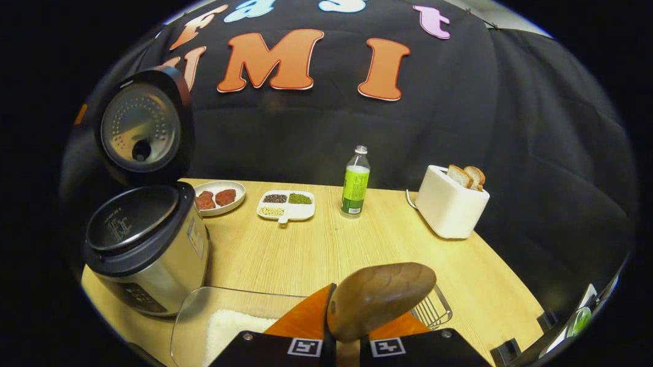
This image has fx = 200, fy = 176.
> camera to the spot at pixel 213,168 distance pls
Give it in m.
0.698 meters.
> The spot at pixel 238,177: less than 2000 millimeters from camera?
Yes.
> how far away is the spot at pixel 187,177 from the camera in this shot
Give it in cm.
70.0 centimeters.
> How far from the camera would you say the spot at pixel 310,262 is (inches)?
13.5 inches.
